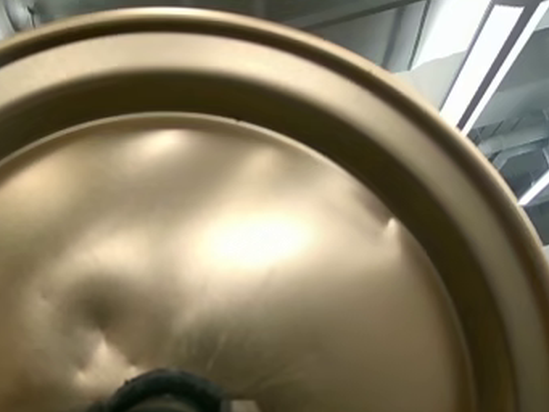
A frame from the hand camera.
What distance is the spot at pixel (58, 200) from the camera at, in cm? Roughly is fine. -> The camera is 14 cm from the spot at pixel (58, 200).
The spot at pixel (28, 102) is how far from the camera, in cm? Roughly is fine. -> It's 14 cm away.
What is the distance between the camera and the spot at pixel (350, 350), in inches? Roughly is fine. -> The spot at pixel (350, 350) sits about 6 in away.
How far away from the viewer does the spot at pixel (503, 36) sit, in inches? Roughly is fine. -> Depth: 83 in.
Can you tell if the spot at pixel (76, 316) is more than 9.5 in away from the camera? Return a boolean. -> False
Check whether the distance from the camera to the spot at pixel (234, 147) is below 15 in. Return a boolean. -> True
